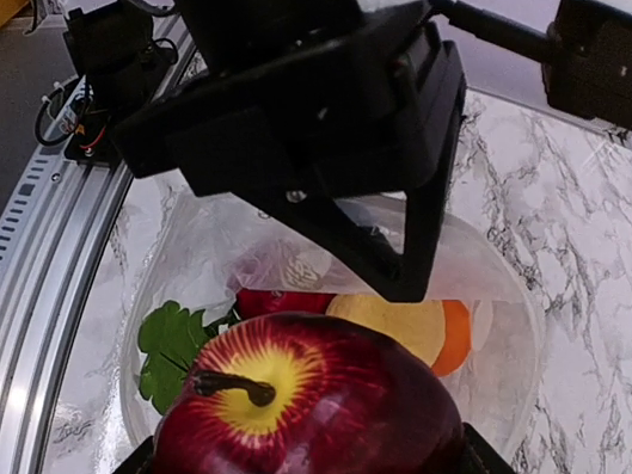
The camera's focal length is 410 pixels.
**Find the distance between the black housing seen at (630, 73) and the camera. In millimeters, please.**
59

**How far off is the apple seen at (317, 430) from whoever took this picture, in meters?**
0.069

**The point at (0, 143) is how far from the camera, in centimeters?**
39.2

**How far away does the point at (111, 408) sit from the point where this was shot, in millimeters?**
286

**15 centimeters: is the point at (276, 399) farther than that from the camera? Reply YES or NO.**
NO.

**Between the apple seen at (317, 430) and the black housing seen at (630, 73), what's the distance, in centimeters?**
9.0

